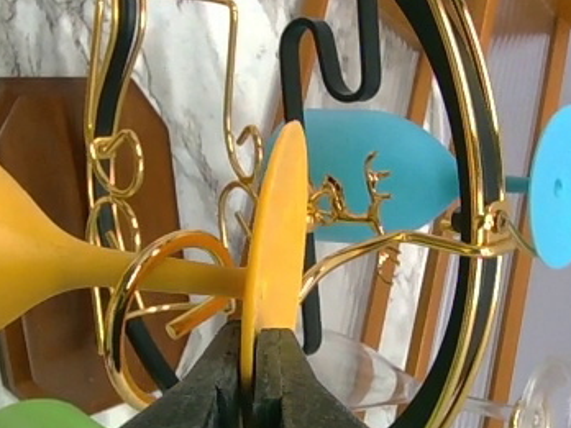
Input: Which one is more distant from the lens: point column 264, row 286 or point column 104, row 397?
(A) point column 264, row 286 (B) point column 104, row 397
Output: (B)
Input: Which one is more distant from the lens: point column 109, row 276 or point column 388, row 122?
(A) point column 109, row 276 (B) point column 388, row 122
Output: (B)
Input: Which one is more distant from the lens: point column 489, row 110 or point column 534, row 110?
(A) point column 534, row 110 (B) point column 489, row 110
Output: (A)
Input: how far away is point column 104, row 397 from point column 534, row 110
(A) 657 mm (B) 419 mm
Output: (B)
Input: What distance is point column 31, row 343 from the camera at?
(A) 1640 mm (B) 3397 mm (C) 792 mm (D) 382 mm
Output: (D)
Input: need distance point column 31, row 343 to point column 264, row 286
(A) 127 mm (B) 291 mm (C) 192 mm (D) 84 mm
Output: (B)
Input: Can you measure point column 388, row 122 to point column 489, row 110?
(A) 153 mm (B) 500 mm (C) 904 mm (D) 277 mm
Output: (A)
